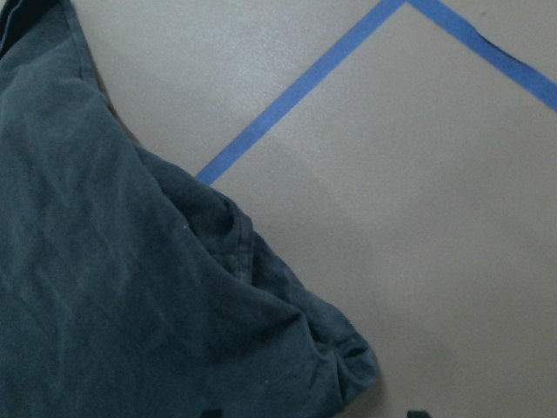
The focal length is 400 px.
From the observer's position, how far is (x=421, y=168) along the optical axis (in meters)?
0.182

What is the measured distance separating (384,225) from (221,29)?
14.3 cm

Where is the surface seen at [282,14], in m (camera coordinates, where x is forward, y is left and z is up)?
(0.219, -0.002, 0.105)

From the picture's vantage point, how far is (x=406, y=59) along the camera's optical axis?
195 mm

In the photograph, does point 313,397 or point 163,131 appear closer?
point 313,397

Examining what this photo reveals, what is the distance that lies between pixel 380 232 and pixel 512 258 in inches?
2.10

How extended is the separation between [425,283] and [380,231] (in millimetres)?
29

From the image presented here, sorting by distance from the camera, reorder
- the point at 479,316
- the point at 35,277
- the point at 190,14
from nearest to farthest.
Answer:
the point at 479,316 → the point at 35,277 → the point at 190,14

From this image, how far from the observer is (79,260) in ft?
0.661

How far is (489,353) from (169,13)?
9.53 inches

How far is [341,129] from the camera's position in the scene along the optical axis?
0.643 ft

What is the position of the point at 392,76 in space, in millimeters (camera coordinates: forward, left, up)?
(195, -54, 64)

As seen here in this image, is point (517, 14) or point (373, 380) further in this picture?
point (517, 14)

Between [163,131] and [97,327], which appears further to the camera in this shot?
[163,131]

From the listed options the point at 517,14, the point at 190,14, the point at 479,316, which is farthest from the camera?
the point at 190,14

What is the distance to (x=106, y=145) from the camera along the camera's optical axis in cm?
19.6

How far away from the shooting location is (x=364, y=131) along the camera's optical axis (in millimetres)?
193

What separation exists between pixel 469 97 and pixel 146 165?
153 mm

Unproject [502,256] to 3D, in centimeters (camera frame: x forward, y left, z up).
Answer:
(16.6, -9.2, -2.0)

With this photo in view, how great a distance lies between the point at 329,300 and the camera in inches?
7.10

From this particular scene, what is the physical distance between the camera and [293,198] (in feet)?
0.638

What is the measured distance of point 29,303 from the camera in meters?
0.210

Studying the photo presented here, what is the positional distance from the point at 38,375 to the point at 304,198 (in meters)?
0.159
